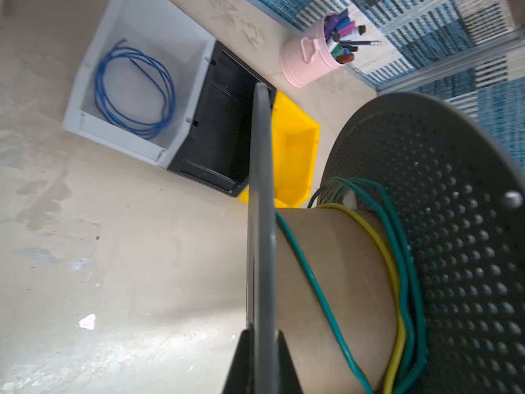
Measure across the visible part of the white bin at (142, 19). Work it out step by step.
Actual size ≈ 18.4 cm
Opposite edges: (114, 148), (172, 4)
Size in pixels = √((172 - 114)² + (148 - 4)²) = 155 px
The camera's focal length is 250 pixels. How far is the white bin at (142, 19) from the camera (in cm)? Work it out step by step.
Distance = focal length × actual size / size in pixels = 250 × 18.4 / 155 = 29.7 cm
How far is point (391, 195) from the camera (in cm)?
11.8
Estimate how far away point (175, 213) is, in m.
0.39
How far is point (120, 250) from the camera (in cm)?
34.5
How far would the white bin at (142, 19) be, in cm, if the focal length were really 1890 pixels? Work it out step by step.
Distance = focal length × actual size / size in pixels = 1890 × 18.4 / 155 = 224.4 cm
